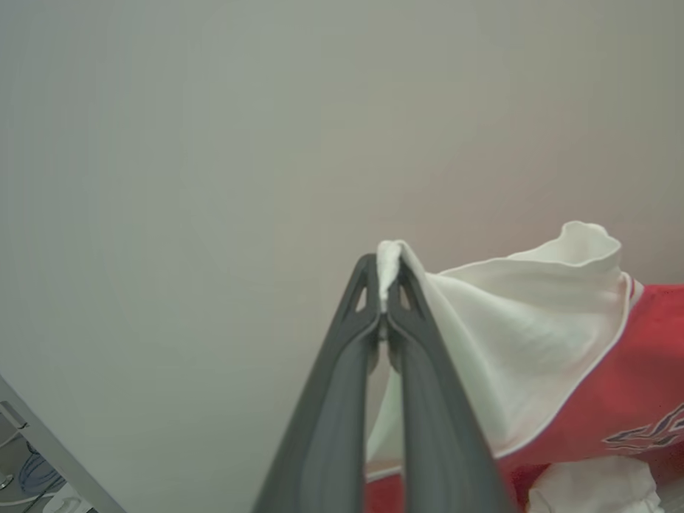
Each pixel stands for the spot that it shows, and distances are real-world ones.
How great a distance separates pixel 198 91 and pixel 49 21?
0.313 feet

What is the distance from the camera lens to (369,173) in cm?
27.2

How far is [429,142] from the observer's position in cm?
26.2

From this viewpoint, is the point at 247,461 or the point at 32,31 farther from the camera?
the point at 247,461

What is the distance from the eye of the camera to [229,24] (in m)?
0.225

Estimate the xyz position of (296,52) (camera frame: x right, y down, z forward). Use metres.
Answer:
(-0.030, -0.135, 0.233)

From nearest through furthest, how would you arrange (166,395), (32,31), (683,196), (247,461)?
(32,31) → (683,196) → (166,395) → (247,461)

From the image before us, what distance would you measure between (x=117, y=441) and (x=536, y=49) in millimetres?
556

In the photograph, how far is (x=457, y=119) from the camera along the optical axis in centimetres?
25.6

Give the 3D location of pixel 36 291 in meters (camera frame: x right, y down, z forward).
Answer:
(-0.260, 0.030, 0.317)

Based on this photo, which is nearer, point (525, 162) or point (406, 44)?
point (406, 44)

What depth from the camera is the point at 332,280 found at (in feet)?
1.023

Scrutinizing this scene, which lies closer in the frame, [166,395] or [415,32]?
[415,32]

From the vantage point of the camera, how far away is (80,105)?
24.3cm

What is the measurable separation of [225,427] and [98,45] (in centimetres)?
35.6

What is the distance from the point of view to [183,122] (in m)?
0.250

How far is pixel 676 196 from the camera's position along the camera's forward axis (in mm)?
289

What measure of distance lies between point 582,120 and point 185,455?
0.513 meters

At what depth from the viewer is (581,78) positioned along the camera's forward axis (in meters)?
0.245

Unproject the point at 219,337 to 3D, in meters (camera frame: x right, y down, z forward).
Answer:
(-0.110, 0.073, 0.336)

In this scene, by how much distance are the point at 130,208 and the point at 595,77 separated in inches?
14.20

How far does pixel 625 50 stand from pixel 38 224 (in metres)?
0.459

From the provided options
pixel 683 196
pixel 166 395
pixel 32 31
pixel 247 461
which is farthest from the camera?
pixel 247 461
